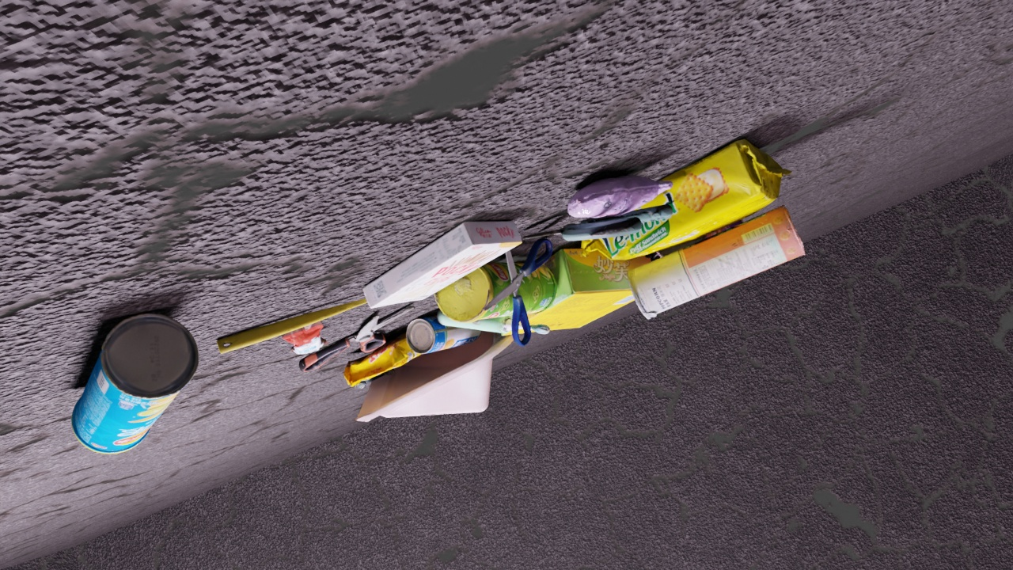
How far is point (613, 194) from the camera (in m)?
0.721
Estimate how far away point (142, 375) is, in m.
0.601
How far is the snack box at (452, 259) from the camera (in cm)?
75.2
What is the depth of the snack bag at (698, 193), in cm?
89.7
